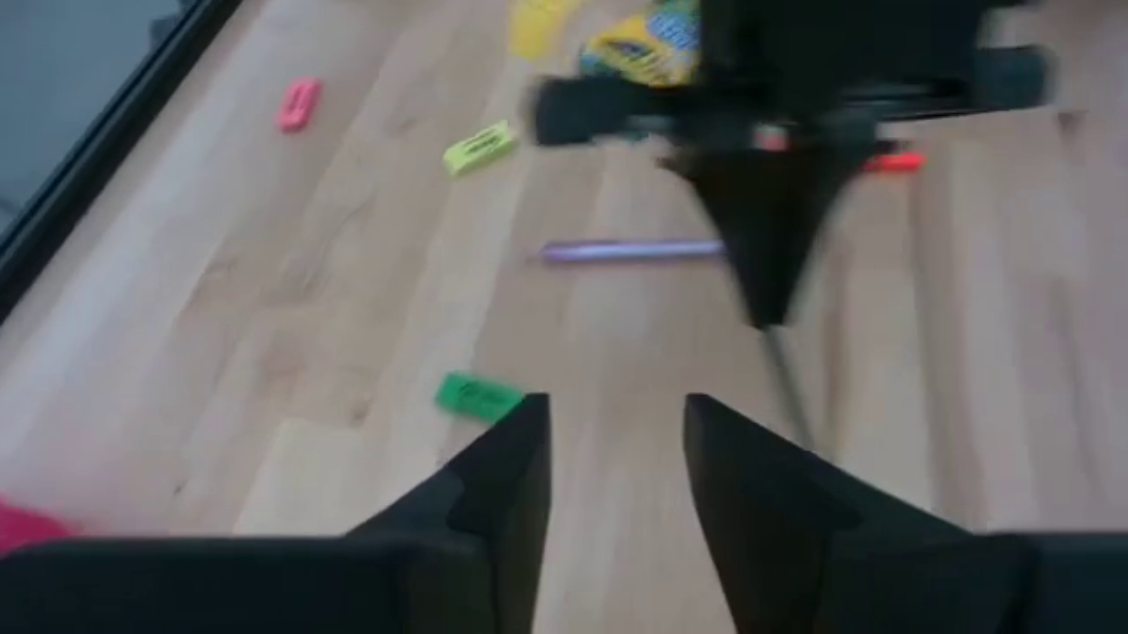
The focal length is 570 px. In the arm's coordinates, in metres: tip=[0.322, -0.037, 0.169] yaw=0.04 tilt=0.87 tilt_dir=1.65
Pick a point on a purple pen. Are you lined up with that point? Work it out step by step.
Purple pen: at (586, 249)
Going straight down, the gripper lands at: (609, 555)
Gap right in the image ≈ -0.008 m
Gap up in the image ≈ 0.167 m
Image right, in the arm's axes = (cos(yaw), sin(yaw)) = (cos(0.04), sin(0.04)) = (0.999, 0.040)
Image up, in the arm's axes = (-sin(yaw), cos(yaw)) = (-0.040, 0.999)
Move = gap right × image right + gap up × image up = -0.008 × (0.999, 0.040) + 0.167 × (-0.040, 0.999) = (-0.015, 0.167) m
New position = tip + move = (0.322, -0.037) + (-0.015, 0.167) = (0.307, 0.130) m
Distance to move = √((-0.015)² + 0.167²) = 0.168 m
Lined up (within 0.02 m)? 0.168 ≥ 0.02, so no
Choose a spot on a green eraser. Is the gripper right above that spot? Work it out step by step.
Green eraser: at (471, 152)
Going straight down, the gripper lands at: (609, 555)
Gap right in the image ≈ -0.083 m
Gap up in the image ≈ 0.252 m
Image right, in the arm's axes = (cos(yaw), sin(yaw)) = (cos(0.04), sin(0.04)) = (0.999, 0.040)
Image up, in the arm's axes = (-sin(yaw), cos(yaw)) = (-0.040, 0.999)
Move = gap right × image right + gap up × image up = -0.083 × (0.999, 0.040) + 0.252 × (-0.040, 0.999) = (-0.093, 0.248) m
New position = tip + move = (0.322, -0.037) + (-0.093, 0.248) = (0.229, 0.211) m
Distance to move = √((-0.093)² + 0.248²) = 0.265 m
Lined up (within 0.02 m)? 0.265 ≥ 0.02, so no
